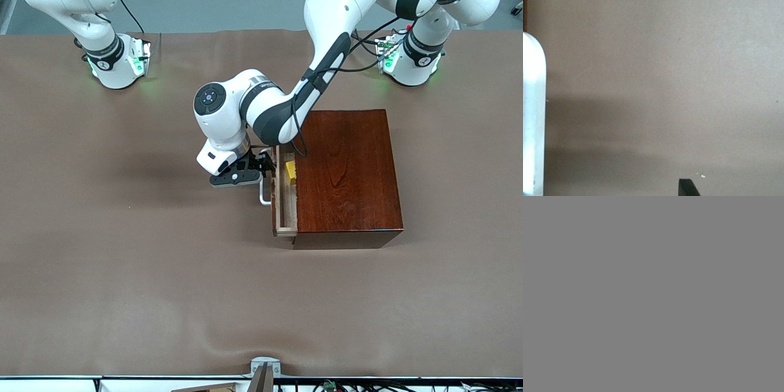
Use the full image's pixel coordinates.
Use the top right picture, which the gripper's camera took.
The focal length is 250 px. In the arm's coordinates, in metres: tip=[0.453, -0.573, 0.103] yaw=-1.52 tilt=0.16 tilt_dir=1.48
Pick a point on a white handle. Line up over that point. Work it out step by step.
White handle: pixel (531, 133)
Where the gripper would land: (627, 146)
Offset right in the image ≈ -0.025 m
Offset up in the image ≈ 0.048 m
Image right, in the arm's axes = (cos(yaw), sin(yaw)) = (cos(-1.52), sin(-1.52)) = (0.051, -0.999)
Image up, in the arm's axes = (-sin(yaw), cos(yaw)) = (0.999, 0.051)
Move = offset right · image right + offset up · image up = -0.025 · (0.051, -0.999) + 0.048 · (0.999, 0.051) = (0.047, 0.027) m
Goal = tip + move = (0.453, -0.573) + (0.047, 0.027) = (0.500, -0.546) m
Length of the move = √(0.047² + 0.027²) = 0.054 m
Lined up already (within 0.02 m)? 0.054 ≥ 0.02, so no
